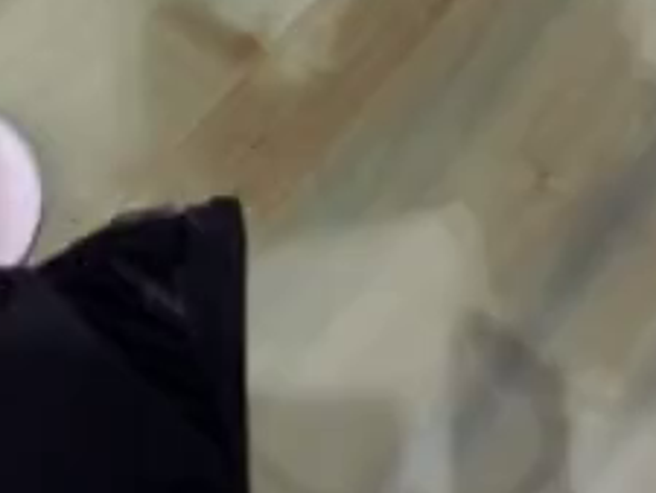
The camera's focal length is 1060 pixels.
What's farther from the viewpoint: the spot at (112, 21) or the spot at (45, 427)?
the spot at (112, 21)
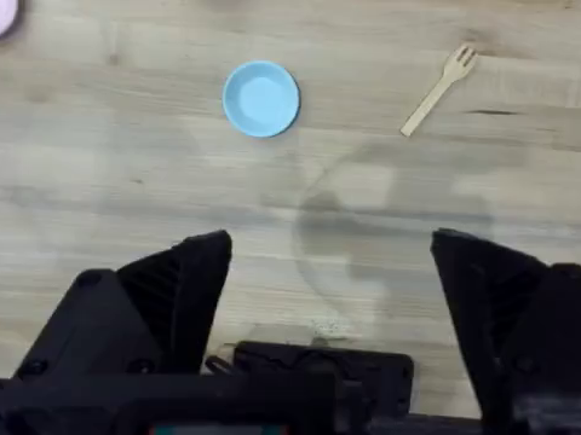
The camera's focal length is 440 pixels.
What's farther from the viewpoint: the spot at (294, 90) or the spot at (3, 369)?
the spot at (3, 369)
